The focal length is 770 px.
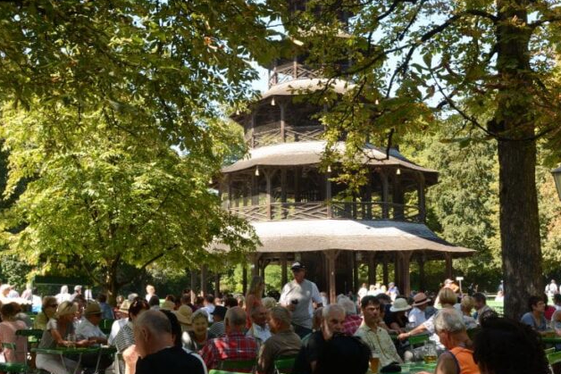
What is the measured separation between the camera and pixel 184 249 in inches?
878

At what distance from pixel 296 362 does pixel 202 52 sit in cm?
399

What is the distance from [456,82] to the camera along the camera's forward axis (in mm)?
9002

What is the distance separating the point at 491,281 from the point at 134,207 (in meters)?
42.5

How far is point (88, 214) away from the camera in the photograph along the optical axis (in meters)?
21.8

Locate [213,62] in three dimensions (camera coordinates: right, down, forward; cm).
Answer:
(-88, -164, 1009)

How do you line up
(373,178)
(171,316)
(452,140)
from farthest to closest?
(373,178) > (452,140) > (171,316)

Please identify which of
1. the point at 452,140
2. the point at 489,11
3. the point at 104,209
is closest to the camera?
the point at 452,140

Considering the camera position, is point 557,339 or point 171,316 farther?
point 557,339

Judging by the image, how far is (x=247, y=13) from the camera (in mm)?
8909

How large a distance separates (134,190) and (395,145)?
911 cm

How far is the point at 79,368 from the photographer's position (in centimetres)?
1123

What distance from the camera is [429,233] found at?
113 feet

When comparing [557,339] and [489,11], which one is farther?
[489,11]

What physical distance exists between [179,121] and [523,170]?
534 centimetres

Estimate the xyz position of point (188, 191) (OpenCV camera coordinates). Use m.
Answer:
(-2.60, 0.12, 22.18)

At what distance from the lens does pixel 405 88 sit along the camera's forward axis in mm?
9135

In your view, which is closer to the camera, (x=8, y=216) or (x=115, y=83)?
(x=115, y=83)

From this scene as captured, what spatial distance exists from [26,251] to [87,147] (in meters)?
3.51

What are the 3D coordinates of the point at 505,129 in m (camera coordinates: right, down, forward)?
(3.38, -0.86, 11.33)

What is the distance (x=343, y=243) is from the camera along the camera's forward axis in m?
31.0

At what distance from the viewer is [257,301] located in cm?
1174

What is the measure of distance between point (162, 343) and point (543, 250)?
1896 inches
